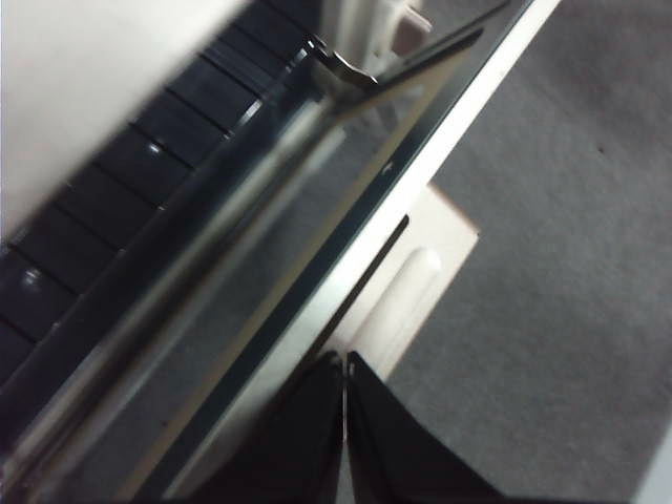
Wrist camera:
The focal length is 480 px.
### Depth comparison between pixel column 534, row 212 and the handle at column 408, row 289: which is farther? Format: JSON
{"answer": "pixel column 534, row 212"}

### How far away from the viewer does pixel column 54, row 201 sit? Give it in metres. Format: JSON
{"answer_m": 0.210}

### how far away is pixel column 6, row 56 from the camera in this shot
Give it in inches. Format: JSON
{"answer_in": 6.5}

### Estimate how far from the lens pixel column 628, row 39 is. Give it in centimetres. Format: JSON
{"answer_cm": 36.2}

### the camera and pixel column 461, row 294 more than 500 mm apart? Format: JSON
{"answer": false}

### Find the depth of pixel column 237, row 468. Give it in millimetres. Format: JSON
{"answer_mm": 73}

